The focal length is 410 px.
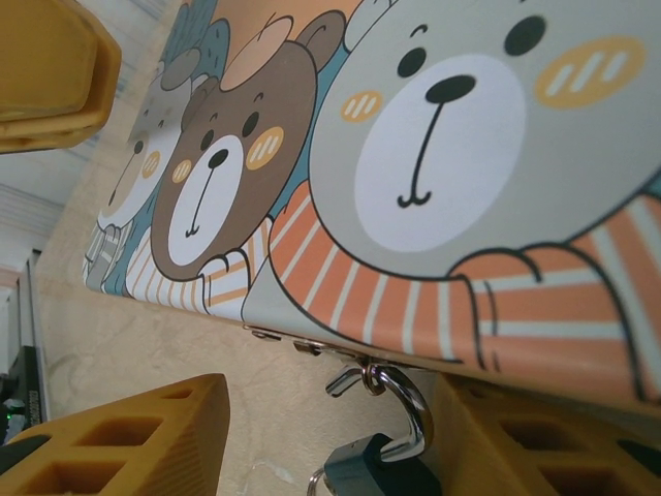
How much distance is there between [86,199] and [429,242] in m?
0.489

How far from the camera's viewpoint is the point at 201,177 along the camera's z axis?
0.081 meters

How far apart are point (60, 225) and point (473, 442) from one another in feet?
1.785

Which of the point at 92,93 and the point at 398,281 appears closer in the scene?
the point at 398,281

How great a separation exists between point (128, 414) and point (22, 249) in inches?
24.01

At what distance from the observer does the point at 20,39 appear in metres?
0.061

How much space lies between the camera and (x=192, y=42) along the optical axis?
11.5cm

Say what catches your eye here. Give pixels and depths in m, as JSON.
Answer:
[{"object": "small blue padlock", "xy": [374, 474], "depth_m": 0.095}]

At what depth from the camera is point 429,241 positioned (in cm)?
4.0

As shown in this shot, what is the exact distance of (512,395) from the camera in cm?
8.0

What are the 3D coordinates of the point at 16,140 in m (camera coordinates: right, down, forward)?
(-0.066, -0.022, 0.086)

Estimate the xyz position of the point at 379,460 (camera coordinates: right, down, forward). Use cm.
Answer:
(1.2, 5.1, 9.7)

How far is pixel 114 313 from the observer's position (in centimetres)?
28.0

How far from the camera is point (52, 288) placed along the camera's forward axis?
0.416 metres

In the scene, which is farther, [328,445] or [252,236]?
[328,445]

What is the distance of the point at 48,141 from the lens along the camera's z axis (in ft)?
0.279

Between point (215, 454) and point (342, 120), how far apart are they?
74mm

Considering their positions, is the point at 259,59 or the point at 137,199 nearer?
the point at 259,59
